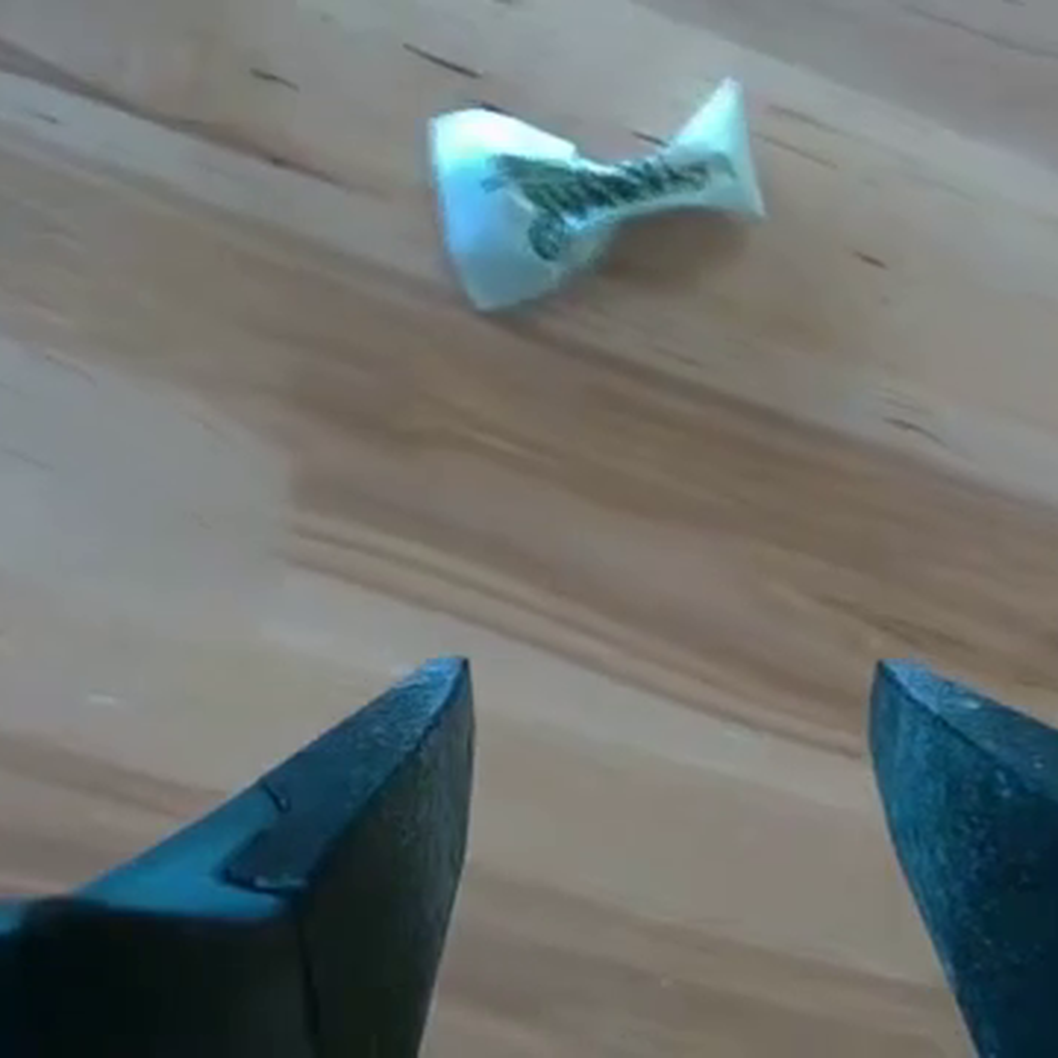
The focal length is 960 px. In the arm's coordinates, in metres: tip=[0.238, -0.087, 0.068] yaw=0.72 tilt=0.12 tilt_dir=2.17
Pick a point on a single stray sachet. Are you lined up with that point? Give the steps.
Single stray sachet: pixel (586, 189)
Spot straight below the gripper: (640, 525)
Offset right in the image ≈ -0.010 m
Offset up in the image ≈ 0.062 m
Image right, in the arm's axes = (cos(yaw), sin(yaw)) = (cos(0.72), sin(0.72)) = (0.752, 0.659)
Image up, in the arm's axes = (-sin(yaw), cos(yaw)) = (-0.659, 0.752)
Move = offset right · image right + offset up · image up = -0.010 · (0.752, 0.659) + 0.062 · (-0.659, 0.752) = (-0.048, 0.040) m
Target = tip + move = (0.238, -0.087) + (-0.048, 0.040) = (0.190, -0.047) m
Distance to move = √((-0.048)² + 0.040²) = 0.062 m
Lined up (within 0.02 m)? 0.062 ≥ 0.02, so no
